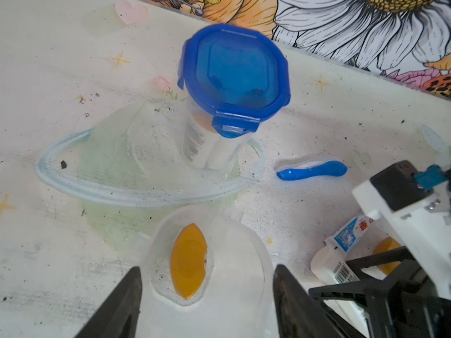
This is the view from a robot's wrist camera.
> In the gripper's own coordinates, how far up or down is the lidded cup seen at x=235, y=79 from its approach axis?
up 5.7 cm
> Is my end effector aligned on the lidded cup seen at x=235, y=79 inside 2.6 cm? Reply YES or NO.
NO
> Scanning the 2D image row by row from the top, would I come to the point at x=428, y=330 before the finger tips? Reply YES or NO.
NO
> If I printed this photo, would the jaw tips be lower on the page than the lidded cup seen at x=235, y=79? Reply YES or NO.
YES
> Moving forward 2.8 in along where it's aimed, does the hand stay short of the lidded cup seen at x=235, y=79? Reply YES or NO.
YES
